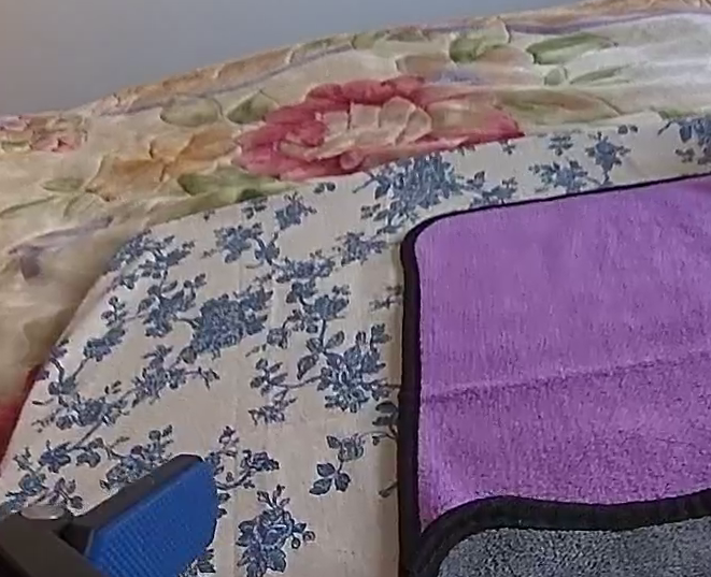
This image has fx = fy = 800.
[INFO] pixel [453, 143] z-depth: 0.68 metres
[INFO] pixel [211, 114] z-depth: 0.89 metres
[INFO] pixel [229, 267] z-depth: 0.52 metres
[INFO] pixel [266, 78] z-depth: 0.94 metres
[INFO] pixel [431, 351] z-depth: 0.38 metres
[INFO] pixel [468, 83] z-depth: 0.83 metres
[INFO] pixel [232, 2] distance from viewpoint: 1.71 metres
